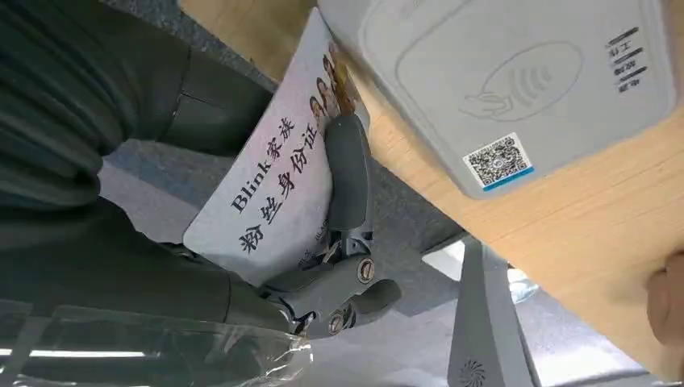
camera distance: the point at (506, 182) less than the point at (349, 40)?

No.

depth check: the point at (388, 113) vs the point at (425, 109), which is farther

The point at (388, 113).

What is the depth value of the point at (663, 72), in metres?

I'd estimate 0.118 m.

